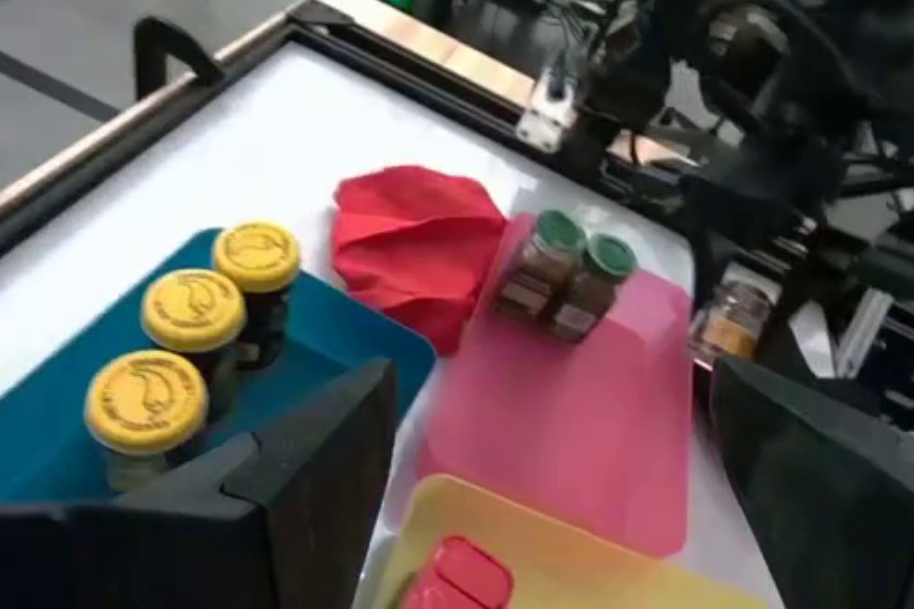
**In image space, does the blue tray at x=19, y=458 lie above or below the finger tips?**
In the picture, the blue tray at x=19, y=458 is below the finger tips.

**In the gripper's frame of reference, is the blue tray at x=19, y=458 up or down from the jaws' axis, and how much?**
The TCP, moving up or down in the end effector's frame to center on the blue tray at x=19, y=458, needs to go 6 inches down.

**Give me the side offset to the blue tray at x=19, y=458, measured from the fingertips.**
Close to 11 inches to the left.

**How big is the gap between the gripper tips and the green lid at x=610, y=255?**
That's about 15 inches.

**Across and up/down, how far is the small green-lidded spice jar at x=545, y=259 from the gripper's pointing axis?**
In the gripper frame, pointing the fingers straight at the small green-lidded spice jar at x=545, y=259 calls for a shift of 1 inch to the right and 4 inches down.

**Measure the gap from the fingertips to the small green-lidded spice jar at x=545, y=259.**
I estimate 15 inches.

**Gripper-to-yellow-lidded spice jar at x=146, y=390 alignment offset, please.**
The offset is 7 inches to the left and 4 inches down.

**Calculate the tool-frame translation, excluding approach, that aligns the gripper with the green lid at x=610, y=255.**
To line the gripper up with the green lid at x=610, y=255 in its own frame, it should move 3 inches to the right and 4 inches down.

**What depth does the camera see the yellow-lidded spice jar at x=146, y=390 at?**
Depth: 11 inches.

